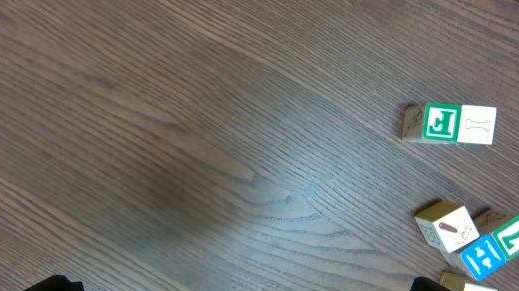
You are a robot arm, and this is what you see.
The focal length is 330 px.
The true width of the letter cube seen at x=445, y=221 is 3.9 centimetres.
